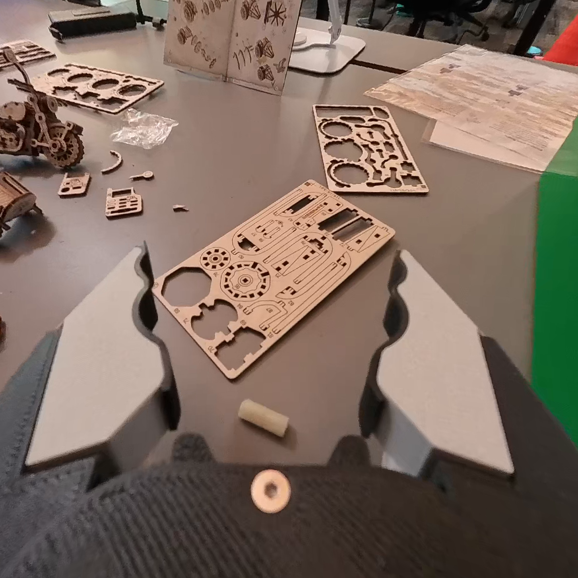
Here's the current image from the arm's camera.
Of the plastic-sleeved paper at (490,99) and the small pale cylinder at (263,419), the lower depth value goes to the small pale cylinder.
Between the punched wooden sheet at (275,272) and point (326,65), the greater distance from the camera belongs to point (326,65).
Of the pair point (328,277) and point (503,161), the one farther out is point (503,161).
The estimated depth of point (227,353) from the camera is 7.5 inches.
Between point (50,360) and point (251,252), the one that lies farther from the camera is point (251,252).
